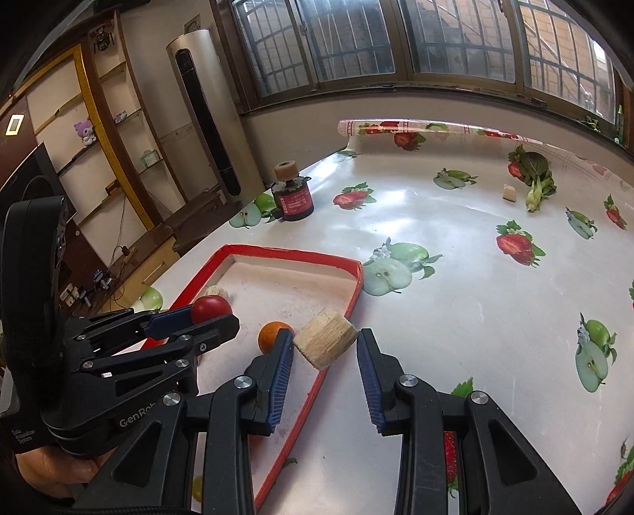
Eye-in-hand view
**Find the depth of point (249, 92).**
1.549 m.

**From where this photo was taken, how far away is point (399, 338)?**
0.206 m.

**please estimate depth for point (331, 171)**
0.487 m.

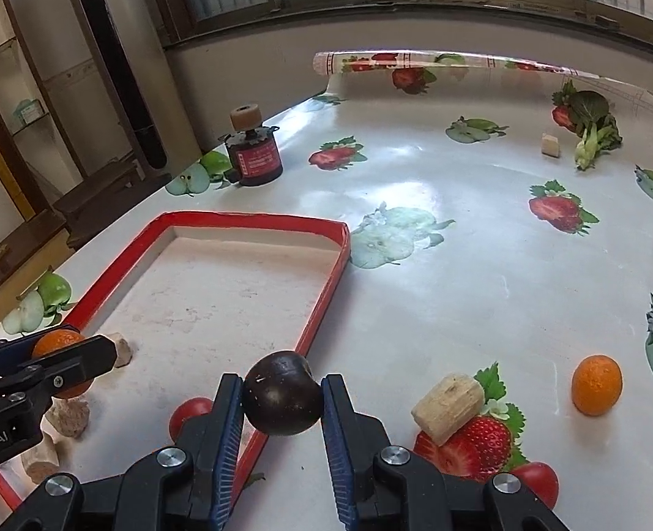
**Find the depth of point (463, 130).**
0.466 m.

**From where this photo was taken, how far away is point (478, 196)?**
0.346 m.

**please estimate depth for point (31, 170)**
1.511 m.

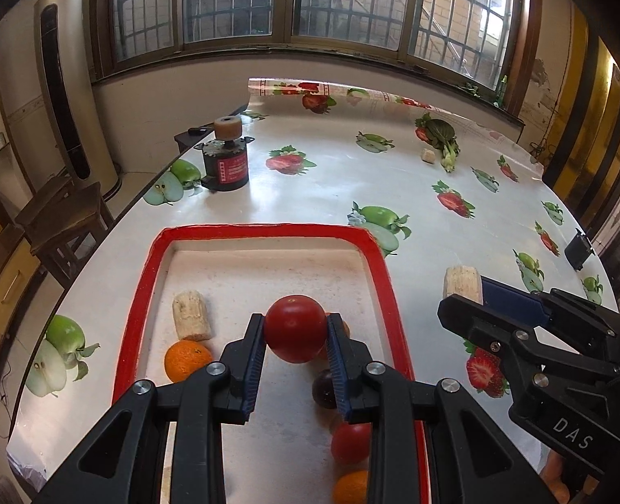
**Find the depth of point (402, 272).**
0.246 m.

**From where this photo was taken, how far away is point (138, 336)?**
0.153 m.

**please estimate depth for point (157, 288)**
0.196 m.

